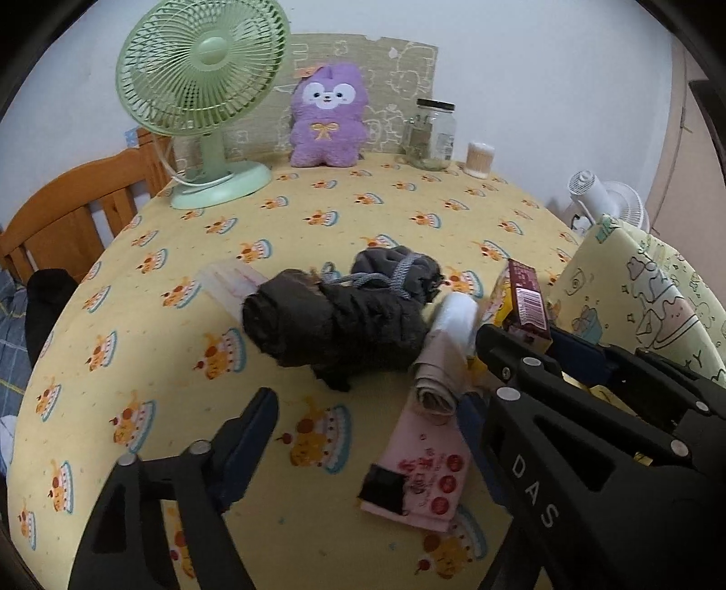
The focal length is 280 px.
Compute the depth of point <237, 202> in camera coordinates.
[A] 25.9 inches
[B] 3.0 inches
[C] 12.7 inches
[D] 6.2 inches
[C]

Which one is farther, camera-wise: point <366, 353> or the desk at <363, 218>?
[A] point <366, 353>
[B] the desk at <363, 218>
[B]

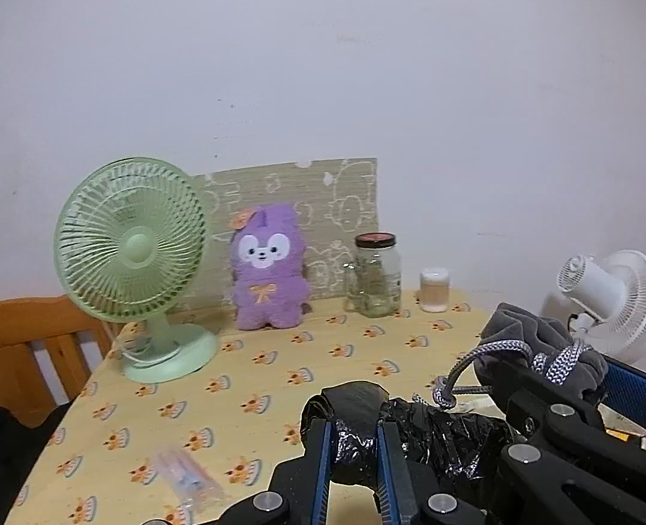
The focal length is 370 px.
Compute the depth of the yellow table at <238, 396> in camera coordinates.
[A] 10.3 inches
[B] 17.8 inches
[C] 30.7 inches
[B]

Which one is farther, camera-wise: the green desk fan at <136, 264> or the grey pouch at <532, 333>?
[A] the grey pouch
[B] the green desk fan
[B]

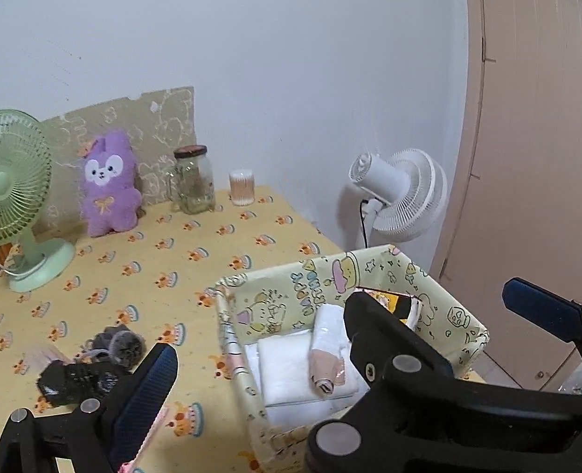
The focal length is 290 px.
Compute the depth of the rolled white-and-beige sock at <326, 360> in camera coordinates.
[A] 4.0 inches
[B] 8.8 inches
[B]

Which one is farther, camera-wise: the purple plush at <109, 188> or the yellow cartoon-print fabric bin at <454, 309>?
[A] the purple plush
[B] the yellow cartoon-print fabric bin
[A]

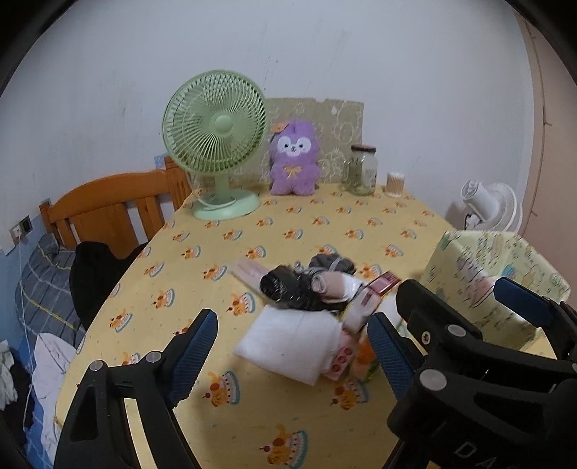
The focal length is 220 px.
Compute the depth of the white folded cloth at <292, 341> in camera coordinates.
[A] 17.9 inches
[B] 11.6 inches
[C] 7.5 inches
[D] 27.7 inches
[C]

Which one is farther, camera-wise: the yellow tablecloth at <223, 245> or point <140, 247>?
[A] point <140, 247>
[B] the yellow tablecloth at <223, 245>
[A]

